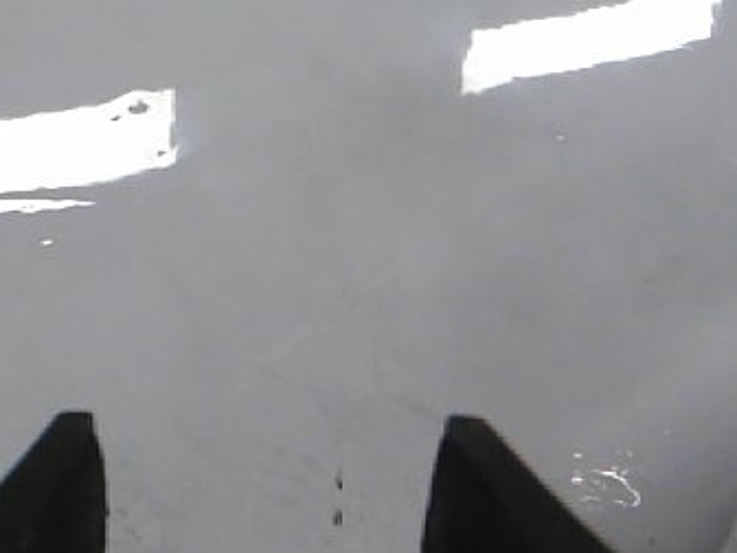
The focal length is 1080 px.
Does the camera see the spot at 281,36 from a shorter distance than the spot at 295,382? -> nope
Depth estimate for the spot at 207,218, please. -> around 30.9 cm
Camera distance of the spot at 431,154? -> around 36.2 cm
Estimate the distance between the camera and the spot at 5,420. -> around 25.9 cm
